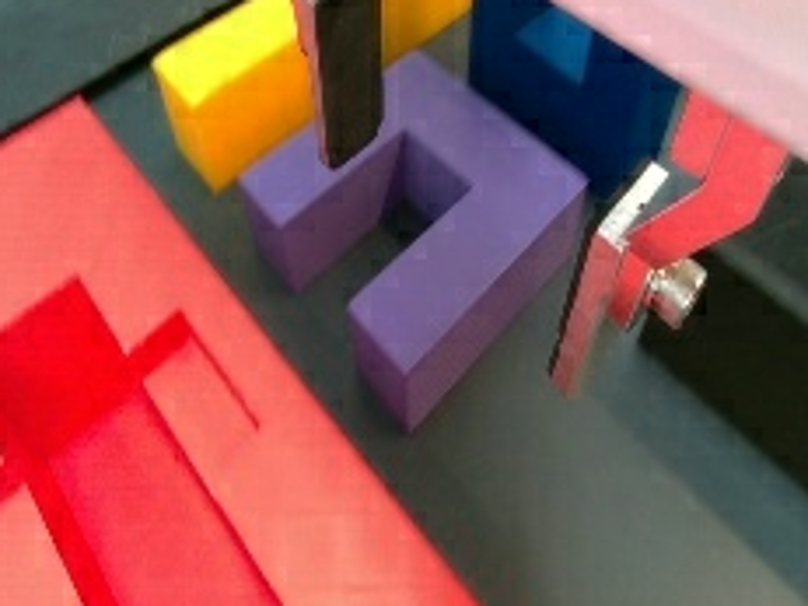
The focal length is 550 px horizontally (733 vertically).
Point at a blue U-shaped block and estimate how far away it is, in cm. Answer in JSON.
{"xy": [603, 106], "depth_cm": 23.2}
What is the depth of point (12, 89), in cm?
27.0
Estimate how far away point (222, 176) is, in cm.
25.6
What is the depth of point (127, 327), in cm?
15.4
